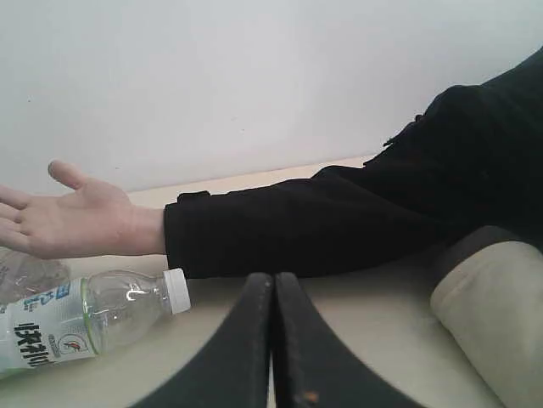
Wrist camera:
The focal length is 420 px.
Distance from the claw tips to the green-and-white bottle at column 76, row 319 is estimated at 28.3 cm.
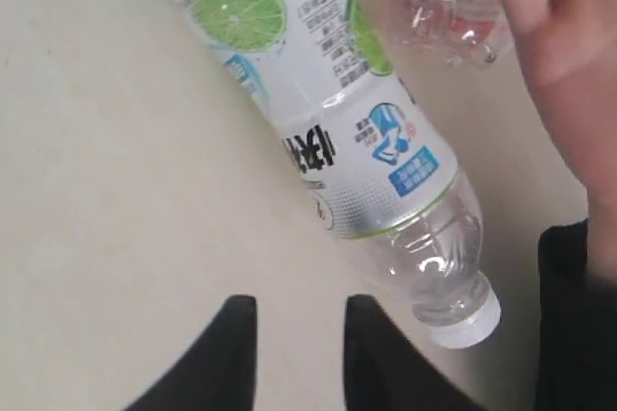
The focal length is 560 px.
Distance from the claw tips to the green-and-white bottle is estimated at 11.9 cm.
